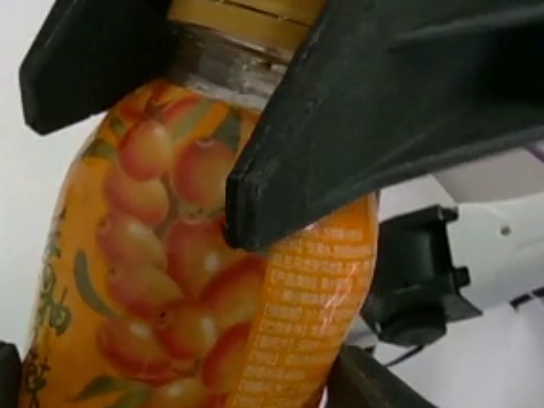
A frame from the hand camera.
Input: Report the depth value at pixel (425, 308). [cm]
Output: 50.8
Input: Distance, pixel (364, 59) to pixel (361, 249)? [cm]
Output: 3.5
Input: what is distance of pixel (361, 249) to the camera
[cm]
Output: 12.4
